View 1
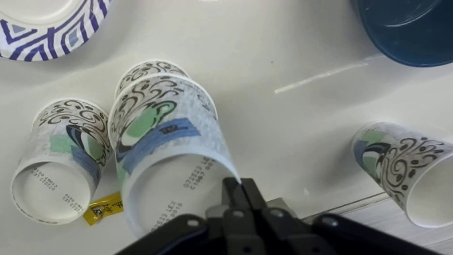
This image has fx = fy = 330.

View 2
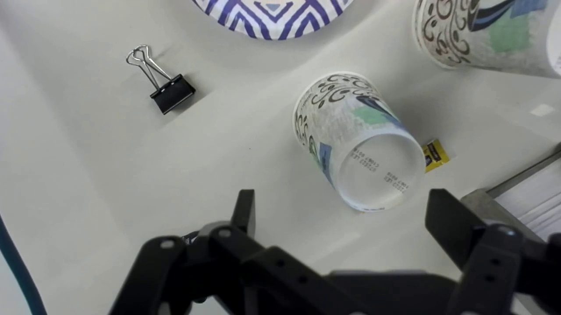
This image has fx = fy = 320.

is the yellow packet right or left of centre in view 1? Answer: left
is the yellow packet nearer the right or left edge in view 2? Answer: right
